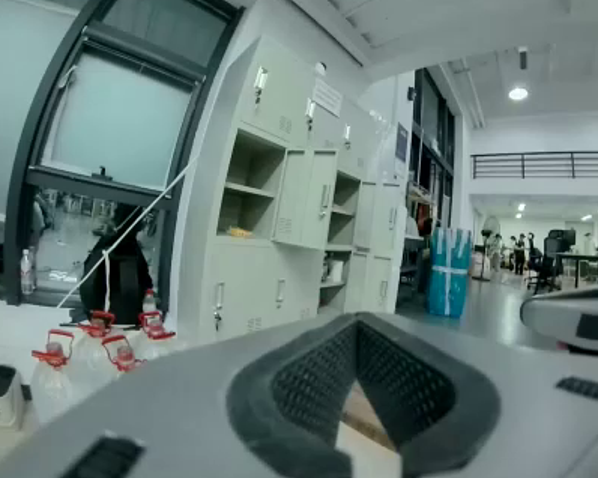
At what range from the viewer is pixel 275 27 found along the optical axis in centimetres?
123.2

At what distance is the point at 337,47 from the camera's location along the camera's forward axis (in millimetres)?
1596

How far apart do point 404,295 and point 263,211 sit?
198.4 cm

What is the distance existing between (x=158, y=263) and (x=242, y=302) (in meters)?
0.860

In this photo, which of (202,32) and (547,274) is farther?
(547,274)

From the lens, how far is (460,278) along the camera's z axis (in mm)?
1838

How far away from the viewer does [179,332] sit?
109.7 cm

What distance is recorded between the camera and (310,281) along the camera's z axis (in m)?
1.186

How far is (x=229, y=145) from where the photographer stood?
0.826 meters

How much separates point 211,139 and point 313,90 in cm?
55.9

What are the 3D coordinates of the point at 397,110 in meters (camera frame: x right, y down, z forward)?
(1.164, -1.581, 2.310)

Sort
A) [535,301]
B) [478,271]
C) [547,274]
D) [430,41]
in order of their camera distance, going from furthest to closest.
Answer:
[478,271]
[547,274]
[430,41]
[535,301]

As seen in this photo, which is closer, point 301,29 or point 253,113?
point 253,113

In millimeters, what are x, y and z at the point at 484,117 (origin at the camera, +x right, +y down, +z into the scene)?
(5355, -3501, 4599)

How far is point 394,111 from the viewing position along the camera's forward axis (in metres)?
2.272

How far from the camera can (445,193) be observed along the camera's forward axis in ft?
14.286

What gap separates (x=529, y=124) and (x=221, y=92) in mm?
7490

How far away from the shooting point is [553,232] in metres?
2.354

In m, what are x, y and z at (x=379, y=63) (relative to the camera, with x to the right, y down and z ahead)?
(0.691, -1.649, 1.648)

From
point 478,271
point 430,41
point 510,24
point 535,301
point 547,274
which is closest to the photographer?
point 535,301

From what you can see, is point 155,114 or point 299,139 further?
point 155,114

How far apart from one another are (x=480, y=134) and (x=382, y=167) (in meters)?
5.956

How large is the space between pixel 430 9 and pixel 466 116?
17.133 ft
